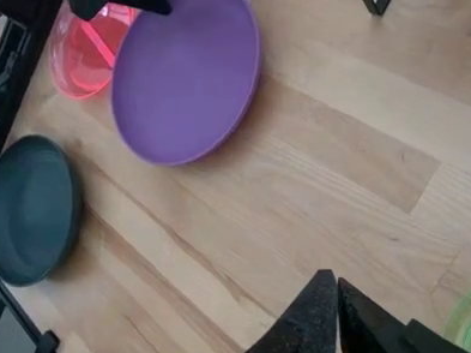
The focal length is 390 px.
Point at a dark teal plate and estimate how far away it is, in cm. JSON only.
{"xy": [32, 197], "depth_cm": 51.9}
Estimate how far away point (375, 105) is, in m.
0.328
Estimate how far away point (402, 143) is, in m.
0.316
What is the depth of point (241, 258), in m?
0.375
